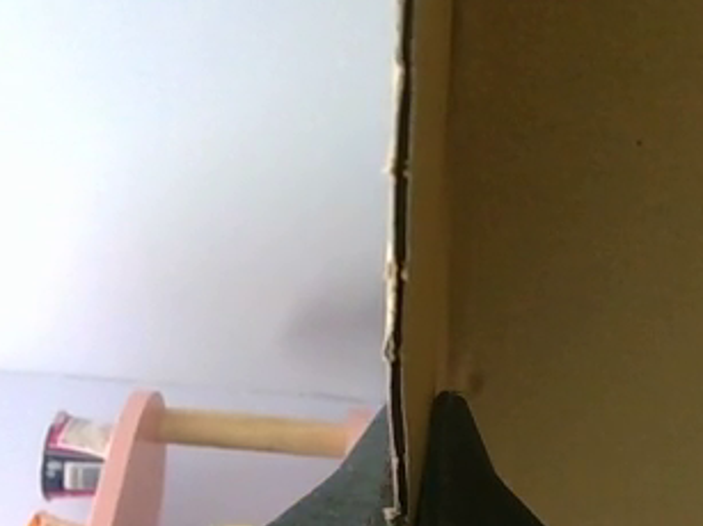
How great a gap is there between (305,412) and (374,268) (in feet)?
0.76

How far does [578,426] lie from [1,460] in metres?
0.81

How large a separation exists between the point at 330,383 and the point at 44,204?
33.9 cm

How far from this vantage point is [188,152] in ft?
2.18

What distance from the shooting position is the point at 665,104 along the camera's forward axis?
0.12 m

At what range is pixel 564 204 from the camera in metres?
0.13

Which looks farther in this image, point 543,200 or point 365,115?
point 365,115

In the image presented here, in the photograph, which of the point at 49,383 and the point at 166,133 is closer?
the point at 166,133

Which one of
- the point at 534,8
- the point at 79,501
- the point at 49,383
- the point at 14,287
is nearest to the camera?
the point at 534,8

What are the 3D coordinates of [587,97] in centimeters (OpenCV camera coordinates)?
(3.1, -2.2, 11.8)

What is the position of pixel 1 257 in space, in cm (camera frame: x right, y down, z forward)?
(-28.6, -0.4, 78.0)

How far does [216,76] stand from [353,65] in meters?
0.09

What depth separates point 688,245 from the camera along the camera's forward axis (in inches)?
5.30

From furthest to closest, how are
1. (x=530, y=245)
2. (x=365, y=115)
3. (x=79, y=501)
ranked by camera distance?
(x=79, y=501)
(x=365, y=115)
(x=530, y=245)

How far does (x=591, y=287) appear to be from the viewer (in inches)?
5.41

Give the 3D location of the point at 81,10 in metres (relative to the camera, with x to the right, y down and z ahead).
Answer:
(-0.160, -0.151, 0.568)

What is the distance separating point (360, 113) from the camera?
2.033ft

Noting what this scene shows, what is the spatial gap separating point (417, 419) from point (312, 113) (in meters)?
0.52

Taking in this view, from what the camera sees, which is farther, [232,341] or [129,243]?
[232,341]

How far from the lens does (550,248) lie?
5.18 inches

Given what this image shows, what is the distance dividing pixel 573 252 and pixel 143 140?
0.56 metres

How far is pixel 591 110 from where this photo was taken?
12.0 cm

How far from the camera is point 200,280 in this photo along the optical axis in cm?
79.2
